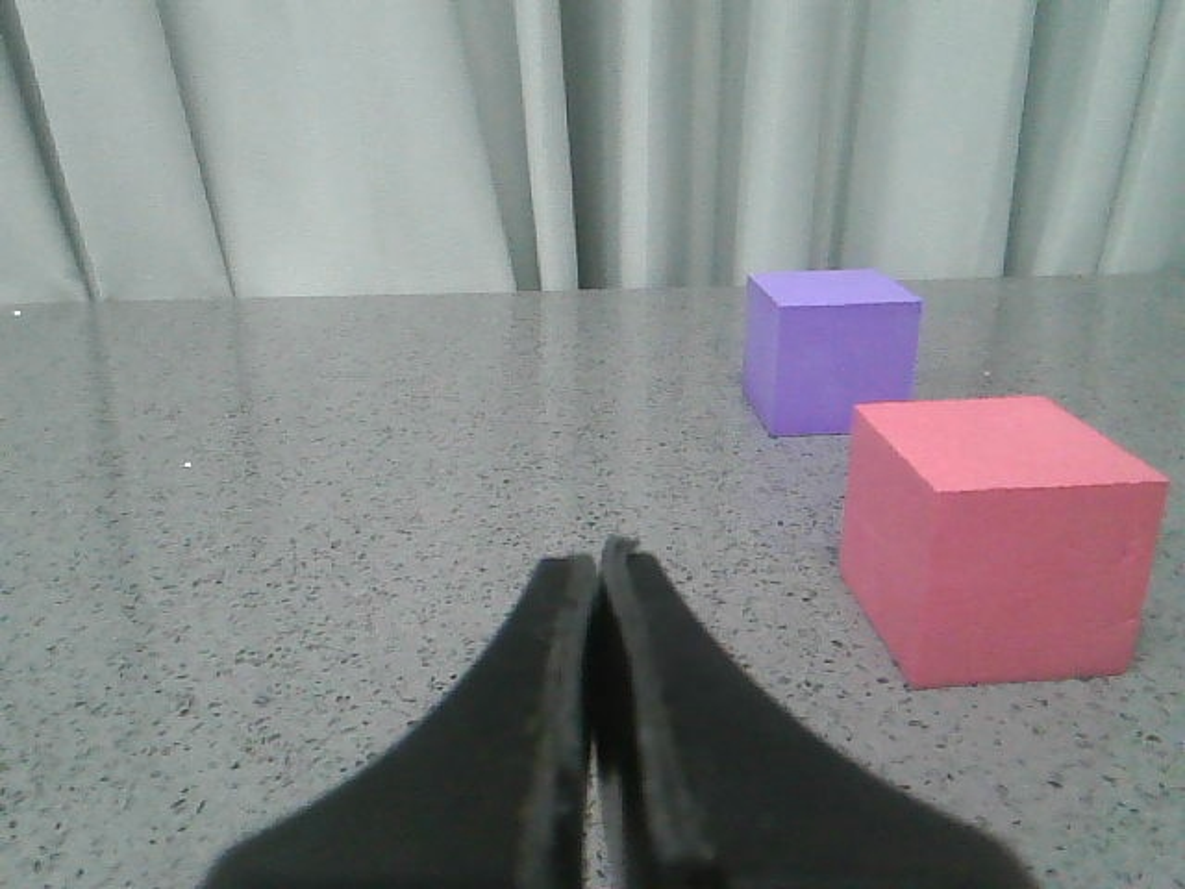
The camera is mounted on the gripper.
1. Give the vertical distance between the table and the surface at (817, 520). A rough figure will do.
roughly 0cm
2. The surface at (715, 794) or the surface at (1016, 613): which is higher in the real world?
the surface at (715, 794)
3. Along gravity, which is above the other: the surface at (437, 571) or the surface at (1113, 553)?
the surface at (1113, 553)
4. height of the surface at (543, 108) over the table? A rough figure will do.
roughly 12cm
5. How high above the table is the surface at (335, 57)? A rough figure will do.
roughly 16cm
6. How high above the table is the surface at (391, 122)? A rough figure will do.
roughly 12cm
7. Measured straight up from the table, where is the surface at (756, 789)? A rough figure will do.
roughly 11cm
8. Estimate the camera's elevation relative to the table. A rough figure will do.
roughly 16cm
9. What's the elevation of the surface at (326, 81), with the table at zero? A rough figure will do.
roughly 14cm
